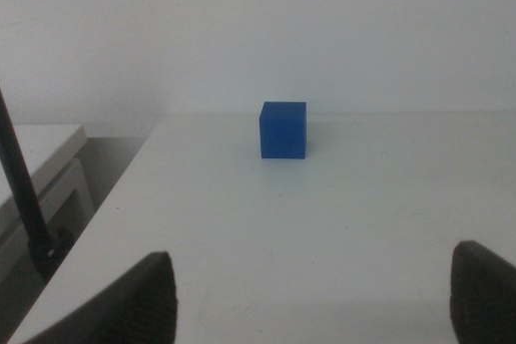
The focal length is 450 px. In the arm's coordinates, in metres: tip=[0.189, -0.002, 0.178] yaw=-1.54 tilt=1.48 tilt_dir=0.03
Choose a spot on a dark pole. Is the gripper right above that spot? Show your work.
Dark pole: pixel (11, 163)
Spot straight below the gripper: below the image
Gap right in the image ≈ -0.267 m
Gap up in the image ≈ 0.281 m
Image right, in the arm's axes = (cos(yaw), sin(yaw)) = (cos(-1.54), sin(-1.54)) = (0.031, -1.000)
Image up, in the arm's axes = (-sin(yaw), cos(yaw)) = (1.000, 0.031)
Move = gap right × image right + gap up × image up = -0.267 × (0.031, -1.000) + 0.281 × (1.000, 0.031) = (0.273, 0.276) m
Target = tip + move = (0.189, -0.002) + (0.273, 0.276) = (0.462, 0.274) m
Distance to move = √(0.273² + 0.276²) = 0.388 m
Lined up (within 0.02 m)? 0.388 ≥ 0.02, so no
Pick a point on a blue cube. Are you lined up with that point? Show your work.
Blue cube: pixel (284, 130)
Spot straight below the gripper: below the image
Gap right in the image ≈ -0.024 m
Gap up in the image ≈ 0.382 m
Image right, in the arm's axes = (cos(yaw), sin(yaw)) = (cos(-1.54), sin(-1.54)) = (0.031, -1.000)
Image up, in the arm's axes = (-sin(yaw), cos(yaw)) = (1.000, 0.031)
Move = gap right × image right + gap up × image up = -0.024 × (0.031, -1.000) + 0.382 × (1.000, 0.031) = (0.381, 0.036) m
Target = tip + move = (0.189, -0.002) + (0.381, 0.036) = (0.570, 0.034) m
Distance to move = √(0.381² + 0.036²) = 0.383 m
Lined up (within 0.02 m)? 0.383 ≥ 0.02, so no
